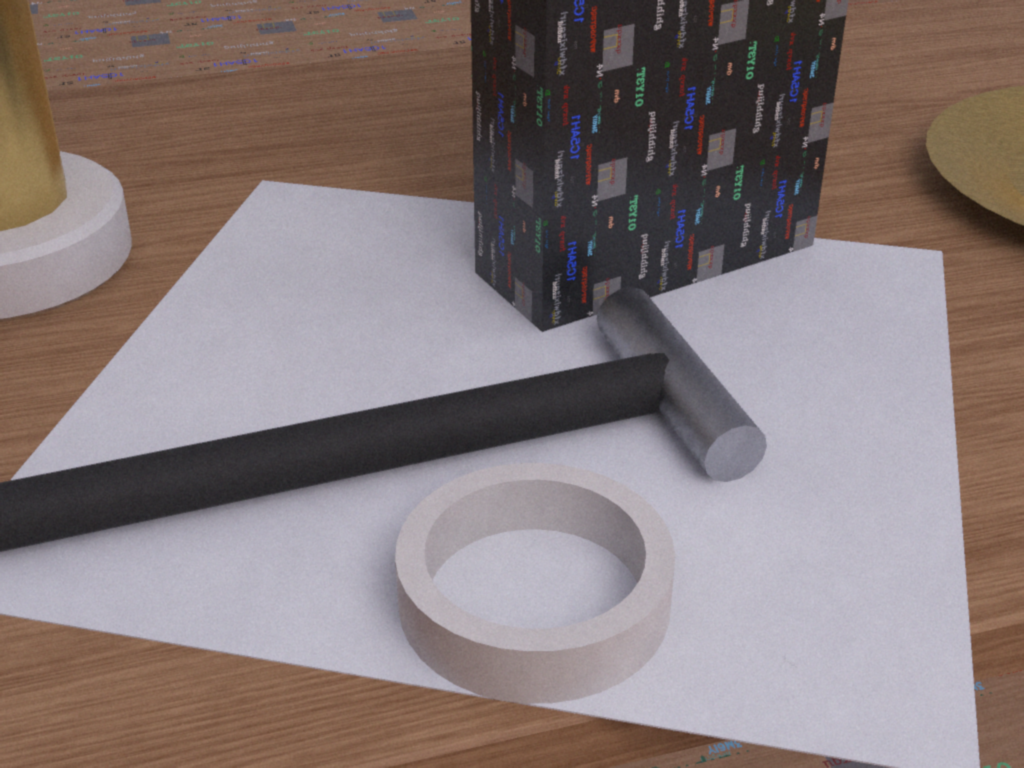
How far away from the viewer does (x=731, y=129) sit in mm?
619

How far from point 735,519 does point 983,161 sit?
0.343 meters

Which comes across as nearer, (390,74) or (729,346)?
(729,346)

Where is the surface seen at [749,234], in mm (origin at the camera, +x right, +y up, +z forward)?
(116, 73, 661)

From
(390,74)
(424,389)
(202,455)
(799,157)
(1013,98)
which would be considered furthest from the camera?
(390,74)

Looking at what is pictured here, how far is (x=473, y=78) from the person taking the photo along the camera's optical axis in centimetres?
60.7

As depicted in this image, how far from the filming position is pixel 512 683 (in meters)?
0.435

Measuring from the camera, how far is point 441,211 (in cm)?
72.1

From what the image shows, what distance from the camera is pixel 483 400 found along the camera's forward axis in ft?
1.758

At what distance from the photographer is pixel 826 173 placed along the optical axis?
76.0 cm

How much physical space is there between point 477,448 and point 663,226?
157mm

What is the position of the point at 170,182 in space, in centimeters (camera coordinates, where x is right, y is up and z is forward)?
(-18.9, 11.2, 75.1)

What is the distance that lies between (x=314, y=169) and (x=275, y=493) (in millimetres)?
293

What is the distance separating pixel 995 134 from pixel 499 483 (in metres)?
0.439

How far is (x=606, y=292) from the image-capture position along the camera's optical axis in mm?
630

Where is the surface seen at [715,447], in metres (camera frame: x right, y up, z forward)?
(0.078, -0.024, 0.521)

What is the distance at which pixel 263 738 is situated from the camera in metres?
0.429

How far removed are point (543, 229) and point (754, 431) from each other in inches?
5.34

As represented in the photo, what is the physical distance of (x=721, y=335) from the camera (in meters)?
0.621

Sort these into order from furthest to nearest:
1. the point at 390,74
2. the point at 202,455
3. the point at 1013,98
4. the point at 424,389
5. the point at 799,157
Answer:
the point at 390,74 → the point at 1013,98 → the point at 799,157 → the point at 424,389 → the point at 202,455

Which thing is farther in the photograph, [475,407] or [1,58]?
[1,58]

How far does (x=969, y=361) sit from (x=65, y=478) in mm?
386

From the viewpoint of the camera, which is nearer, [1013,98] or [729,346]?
[729,346]
